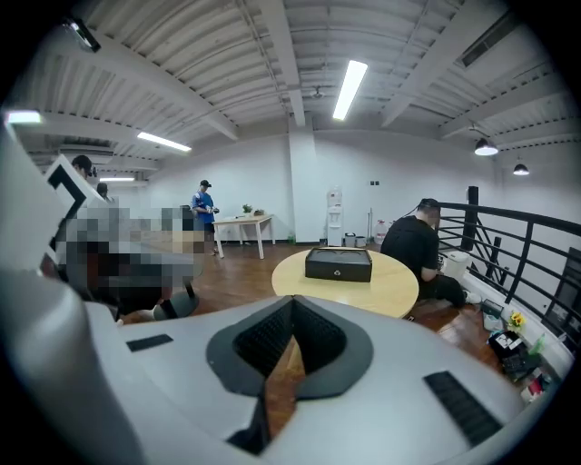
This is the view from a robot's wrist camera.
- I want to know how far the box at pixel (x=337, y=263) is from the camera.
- around 477 millimetres
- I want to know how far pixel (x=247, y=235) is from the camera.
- around 3489 millimetres
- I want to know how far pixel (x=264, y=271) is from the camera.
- around 2103 millimetres
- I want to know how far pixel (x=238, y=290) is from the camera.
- around 1611 millimetres
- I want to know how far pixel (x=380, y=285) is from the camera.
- around 412 millimetres
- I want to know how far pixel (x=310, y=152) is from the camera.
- around 2708 millimetres
